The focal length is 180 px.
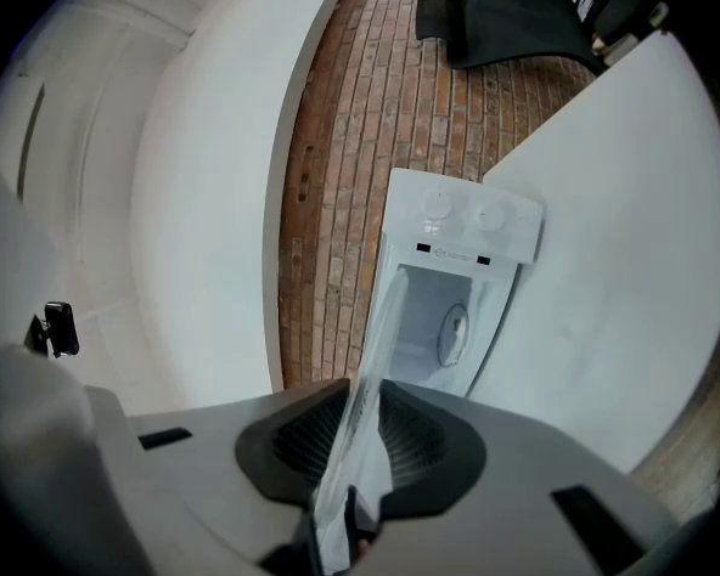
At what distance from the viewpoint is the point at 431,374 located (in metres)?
0.467

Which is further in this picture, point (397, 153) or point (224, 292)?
point (224, 292)

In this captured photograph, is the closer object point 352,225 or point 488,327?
point 488,327

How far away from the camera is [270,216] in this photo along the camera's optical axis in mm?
604

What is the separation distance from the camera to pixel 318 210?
65.8 cm

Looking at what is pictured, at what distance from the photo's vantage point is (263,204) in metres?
0.564

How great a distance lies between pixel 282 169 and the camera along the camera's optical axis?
0.588 meters

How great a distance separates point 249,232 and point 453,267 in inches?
26.07

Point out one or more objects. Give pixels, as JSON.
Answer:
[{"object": "plate", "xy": [365, 397]}]

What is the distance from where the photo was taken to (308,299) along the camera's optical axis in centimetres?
76.0

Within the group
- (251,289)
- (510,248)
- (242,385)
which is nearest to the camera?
(510,248)

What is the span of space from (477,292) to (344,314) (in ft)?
1.626

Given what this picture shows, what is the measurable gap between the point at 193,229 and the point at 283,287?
20.94 inches

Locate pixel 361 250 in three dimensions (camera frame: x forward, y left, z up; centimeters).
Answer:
(65.6, -0.7, 13.4)

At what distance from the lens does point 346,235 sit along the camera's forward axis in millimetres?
656

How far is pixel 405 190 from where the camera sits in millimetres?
244

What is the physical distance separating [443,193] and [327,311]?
621mm

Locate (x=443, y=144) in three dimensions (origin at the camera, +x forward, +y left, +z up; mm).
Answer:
(503, -285, 496)
